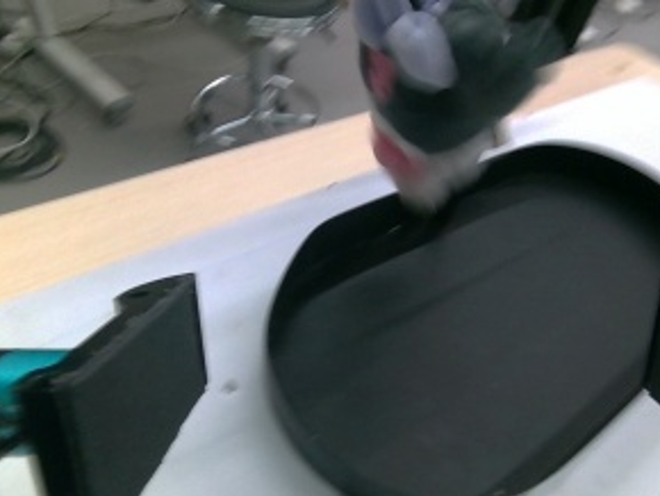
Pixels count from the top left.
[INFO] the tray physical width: 15.8 centimetres
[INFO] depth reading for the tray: 23.1 centimetres
